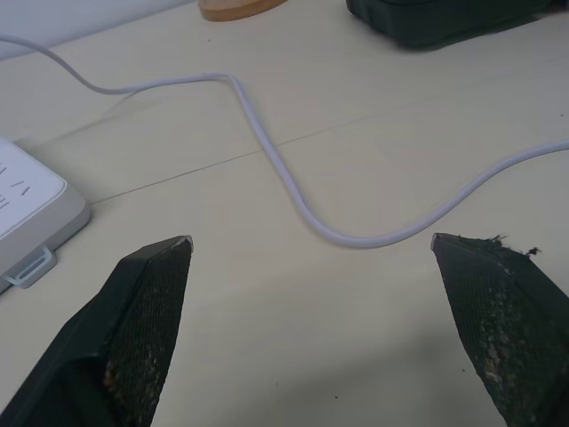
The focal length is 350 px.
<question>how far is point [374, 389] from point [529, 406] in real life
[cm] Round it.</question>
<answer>5 centimetres.</answer>
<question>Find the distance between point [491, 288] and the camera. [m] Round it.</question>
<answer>0.07 metres.</answer>
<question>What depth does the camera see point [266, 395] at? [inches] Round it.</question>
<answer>4 inches.</answer>
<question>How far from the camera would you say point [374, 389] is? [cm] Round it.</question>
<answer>11 centimetres.</answer>
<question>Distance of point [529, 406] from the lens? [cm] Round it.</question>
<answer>6 centimetres.</answer>
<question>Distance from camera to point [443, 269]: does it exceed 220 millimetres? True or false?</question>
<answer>False.</answer>
